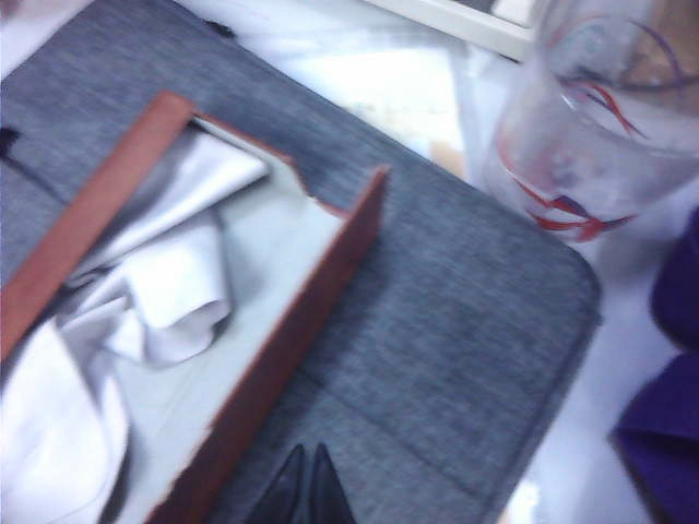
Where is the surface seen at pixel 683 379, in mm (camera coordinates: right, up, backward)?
(121, -44, -184)

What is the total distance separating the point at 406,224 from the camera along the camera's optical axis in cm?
19.3

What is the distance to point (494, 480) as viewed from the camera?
0.558 feet

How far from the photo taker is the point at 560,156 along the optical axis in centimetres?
17.4

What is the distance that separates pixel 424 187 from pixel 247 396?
109 millimetres

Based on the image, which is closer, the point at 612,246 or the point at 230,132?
the point at 230,132

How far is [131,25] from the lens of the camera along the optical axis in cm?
22.8

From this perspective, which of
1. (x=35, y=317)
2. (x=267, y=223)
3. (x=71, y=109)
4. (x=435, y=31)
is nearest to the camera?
(x=35, y=317)

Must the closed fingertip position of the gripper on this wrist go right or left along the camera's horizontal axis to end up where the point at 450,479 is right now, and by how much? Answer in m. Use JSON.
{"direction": "right", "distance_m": 0.041}

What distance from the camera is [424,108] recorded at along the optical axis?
0.810 feet

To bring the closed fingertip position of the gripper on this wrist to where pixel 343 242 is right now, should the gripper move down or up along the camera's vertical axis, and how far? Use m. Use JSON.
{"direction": "up", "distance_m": 0.042}

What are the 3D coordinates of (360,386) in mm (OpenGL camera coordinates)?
(2, -45, -176)

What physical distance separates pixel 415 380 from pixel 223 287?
0.075 metres

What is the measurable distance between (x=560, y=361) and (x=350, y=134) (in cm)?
12.1

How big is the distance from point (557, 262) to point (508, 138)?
53mm

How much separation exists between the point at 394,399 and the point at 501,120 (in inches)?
4.83

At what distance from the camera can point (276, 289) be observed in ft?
0.608

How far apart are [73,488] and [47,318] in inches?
2.19

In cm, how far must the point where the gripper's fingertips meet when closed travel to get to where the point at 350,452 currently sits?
8.1

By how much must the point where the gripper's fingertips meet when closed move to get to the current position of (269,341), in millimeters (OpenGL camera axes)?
(-12, 17, -25)

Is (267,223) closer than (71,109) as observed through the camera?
Yes

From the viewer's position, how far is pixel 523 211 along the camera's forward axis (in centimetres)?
21.2

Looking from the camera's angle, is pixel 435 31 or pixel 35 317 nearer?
pixel 35 317

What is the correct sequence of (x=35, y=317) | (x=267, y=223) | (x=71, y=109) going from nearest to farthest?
(x=35, y=317) → (x=267, y=223) → (x=71, y=109)

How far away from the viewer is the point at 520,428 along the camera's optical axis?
0.571 ft

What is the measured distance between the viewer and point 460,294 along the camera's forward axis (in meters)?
0.186

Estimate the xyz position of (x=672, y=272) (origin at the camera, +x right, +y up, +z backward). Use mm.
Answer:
(136, -5, -214)
